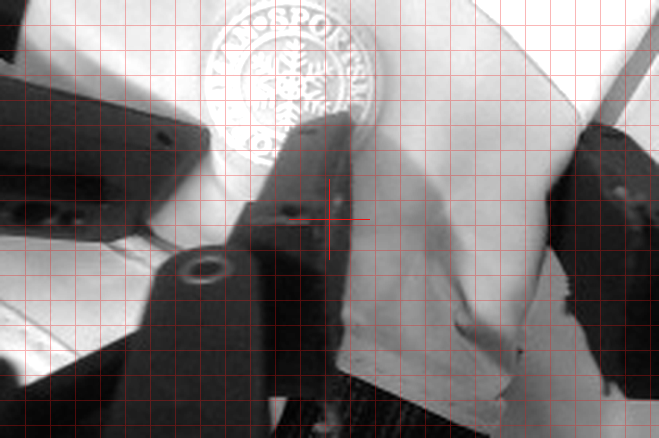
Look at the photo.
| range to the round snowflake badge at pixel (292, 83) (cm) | 9 |
